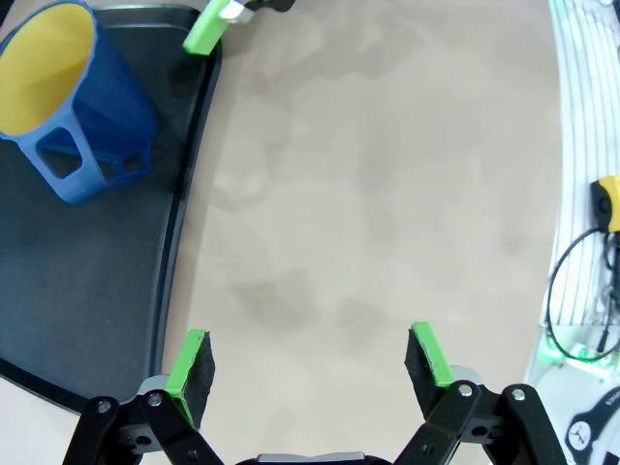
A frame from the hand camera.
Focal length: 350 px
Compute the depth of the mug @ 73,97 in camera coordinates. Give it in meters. 0.119
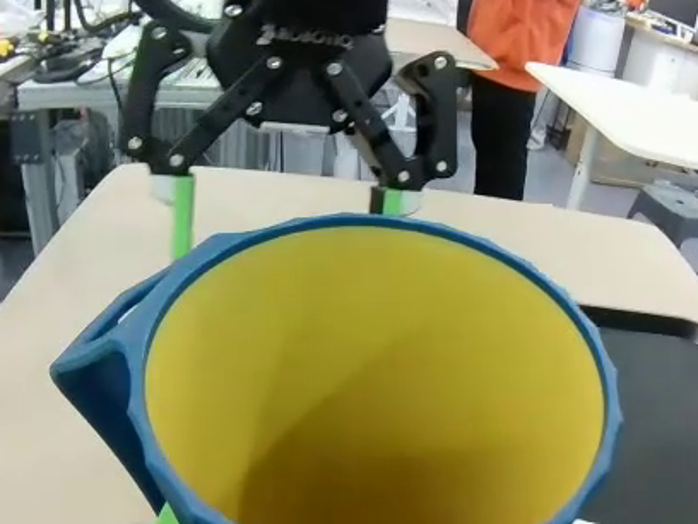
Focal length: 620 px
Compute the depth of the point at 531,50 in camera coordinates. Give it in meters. 1.708
